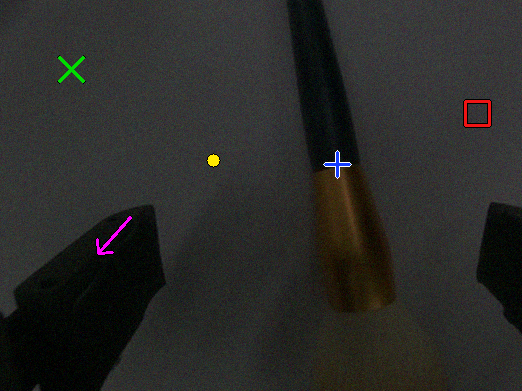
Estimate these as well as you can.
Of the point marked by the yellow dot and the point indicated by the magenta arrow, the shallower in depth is the point indicated by the magenta arrow.
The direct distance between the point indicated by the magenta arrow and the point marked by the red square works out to 14 centimeters.
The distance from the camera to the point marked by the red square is 13 centimeters.
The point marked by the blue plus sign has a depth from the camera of 11 centimeters.
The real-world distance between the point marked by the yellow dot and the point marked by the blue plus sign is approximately 5 centimeters.
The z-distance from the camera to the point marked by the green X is 13 centimeters.
